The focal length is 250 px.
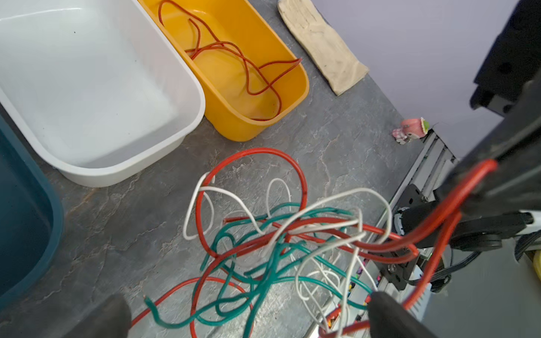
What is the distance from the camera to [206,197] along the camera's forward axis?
30.1cm

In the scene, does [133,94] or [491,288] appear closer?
[133,94]

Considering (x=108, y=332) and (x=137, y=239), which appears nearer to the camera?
(x=108, y=332)

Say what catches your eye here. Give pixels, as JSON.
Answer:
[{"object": "red strand", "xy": [439, 213]}]

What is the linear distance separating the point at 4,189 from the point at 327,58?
21.67 inches

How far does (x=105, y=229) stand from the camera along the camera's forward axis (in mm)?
234

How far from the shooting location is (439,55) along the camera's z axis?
1.876 ft

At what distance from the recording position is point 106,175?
19.8cm

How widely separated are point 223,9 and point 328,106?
246mm

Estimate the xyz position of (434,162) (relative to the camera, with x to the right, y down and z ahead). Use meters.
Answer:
(0.364, -0.015, 0.612)

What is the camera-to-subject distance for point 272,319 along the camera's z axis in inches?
11.36

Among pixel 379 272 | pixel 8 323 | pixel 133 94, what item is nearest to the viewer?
pixel 8 323

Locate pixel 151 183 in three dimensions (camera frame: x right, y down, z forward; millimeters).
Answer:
(-135, 15, 273)

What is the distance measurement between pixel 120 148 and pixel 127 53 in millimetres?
128

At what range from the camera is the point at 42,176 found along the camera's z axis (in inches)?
6.69

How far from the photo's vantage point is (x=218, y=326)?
256mm

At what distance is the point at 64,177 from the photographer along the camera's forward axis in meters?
0.230

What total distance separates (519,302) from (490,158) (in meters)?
0.653
